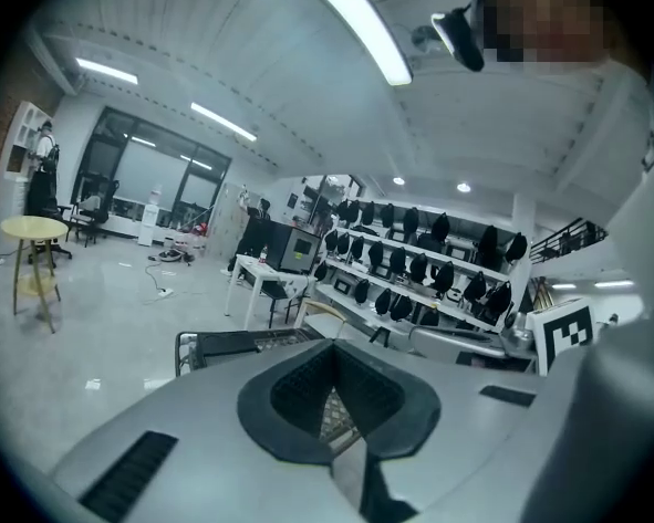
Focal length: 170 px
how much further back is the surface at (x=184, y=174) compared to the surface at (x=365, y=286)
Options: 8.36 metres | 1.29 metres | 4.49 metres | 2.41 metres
1.29 metres
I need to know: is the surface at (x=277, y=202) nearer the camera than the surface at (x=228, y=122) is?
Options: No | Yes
No
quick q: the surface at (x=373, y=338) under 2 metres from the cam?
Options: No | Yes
Yes
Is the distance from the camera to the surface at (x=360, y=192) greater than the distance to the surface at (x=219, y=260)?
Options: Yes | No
Yes
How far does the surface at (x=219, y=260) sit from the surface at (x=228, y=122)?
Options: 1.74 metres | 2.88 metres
2.88 metres
